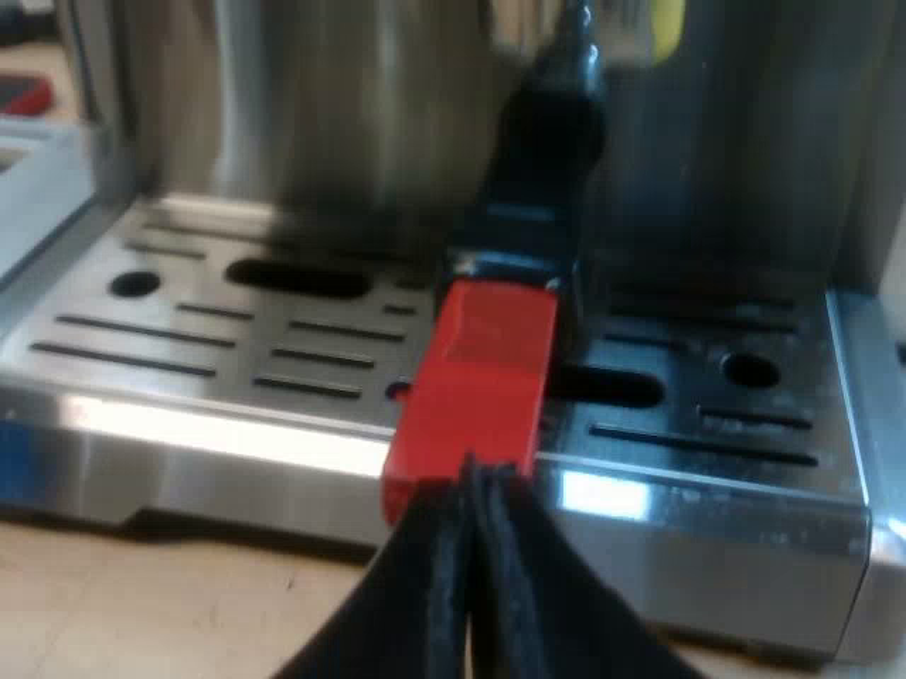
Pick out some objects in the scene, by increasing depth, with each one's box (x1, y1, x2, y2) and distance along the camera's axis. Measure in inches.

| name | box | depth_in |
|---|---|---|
| red object | [382, 280, 558, 525] | 5.6 |
| silver espresso machine | [0, 0, 906, 662] | 12.2 |
| red object | [0, 72, 54, 116] | 21.9 |

